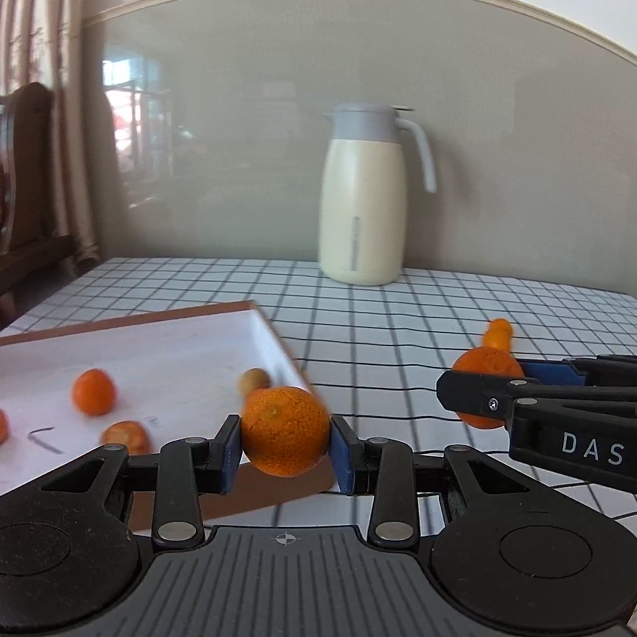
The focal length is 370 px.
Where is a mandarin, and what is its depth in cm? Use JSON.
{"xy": [491, 360], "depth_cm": 16.0}
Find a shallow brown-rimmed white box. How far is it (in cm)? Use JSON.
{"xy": [175, 365], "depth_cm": 34.7}
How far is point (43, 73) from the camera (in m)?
0.49
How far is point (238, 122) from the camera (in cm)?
58.6
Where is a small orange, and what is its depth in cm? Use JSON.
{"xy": [285, 427], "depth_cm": 13.2}
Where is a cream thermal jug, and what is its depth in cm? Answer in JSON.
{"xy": [364, 182], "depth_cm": 47.9}
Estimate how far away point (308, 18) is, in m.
0.47
